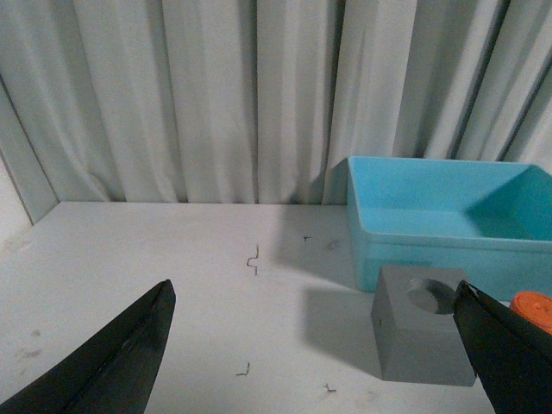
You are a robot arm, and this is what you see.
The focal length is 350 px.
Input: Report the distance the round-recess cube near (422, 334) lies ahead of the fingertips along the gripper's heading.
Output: It's 137 millimeters.
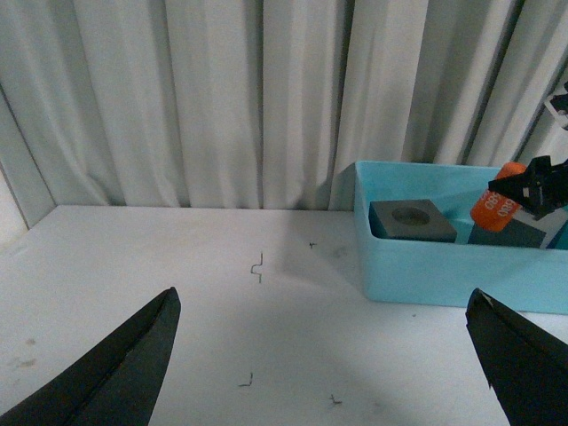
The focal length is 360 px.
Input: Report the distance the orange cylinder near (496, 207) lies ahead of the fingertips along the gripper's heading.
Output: It's 318 millimeters.
